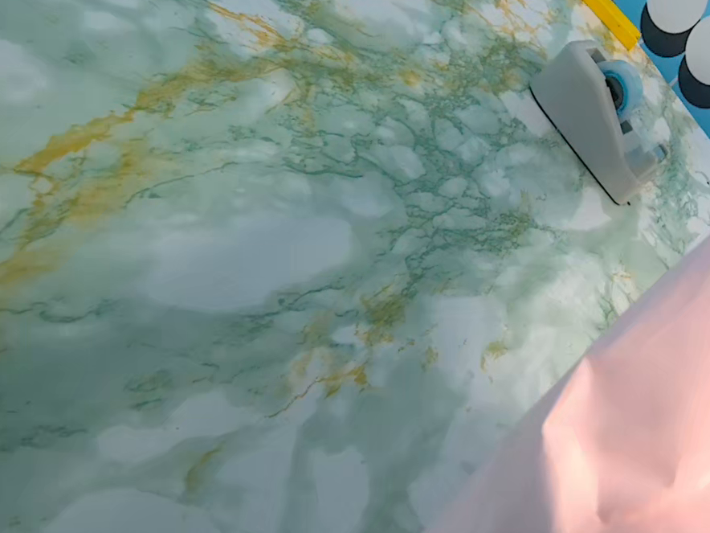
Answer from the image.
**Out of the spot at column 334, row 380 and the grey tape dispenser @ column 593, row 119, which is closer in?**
The spot at column 334, row 380.

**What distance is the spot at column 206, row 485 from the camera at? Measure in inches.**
Approximately 7.9 inches.

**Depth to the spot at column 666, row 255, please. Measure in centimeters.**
Approximately 39.2 centimeters.

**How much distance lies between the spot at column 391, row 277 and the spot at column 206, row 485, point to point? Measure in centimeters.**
Approximately 11.5 centimeters.

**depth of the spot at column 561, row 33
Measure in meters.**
Approximately 0.508 meters.

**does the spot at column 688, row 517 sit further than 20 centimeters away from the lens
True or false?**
False.

